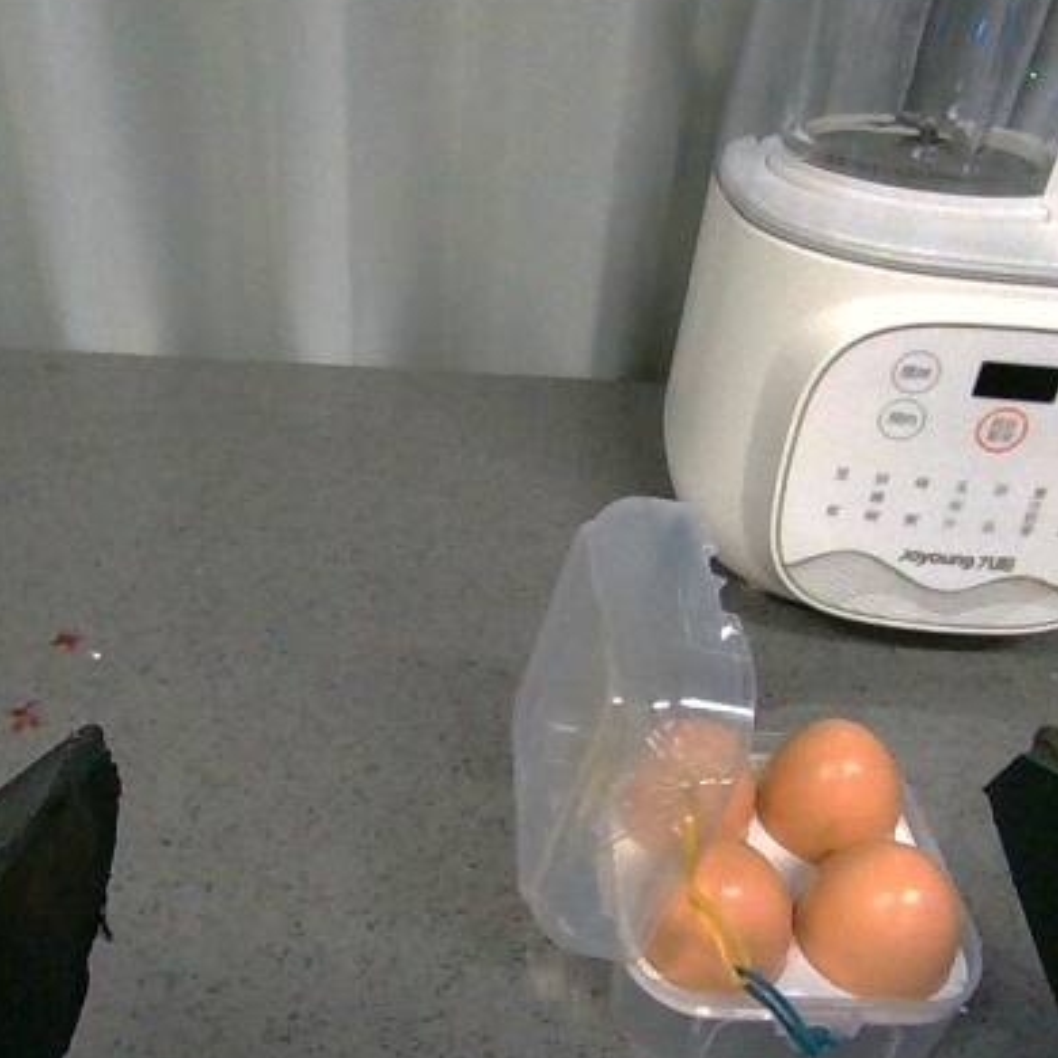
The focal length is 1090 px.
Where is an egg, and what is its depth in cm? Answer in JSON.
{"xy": [880, 910], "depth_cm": 28.3}
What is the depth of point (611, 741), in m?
0.235
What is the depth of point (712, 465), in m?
0.468
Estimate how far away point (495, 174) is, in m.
0.637
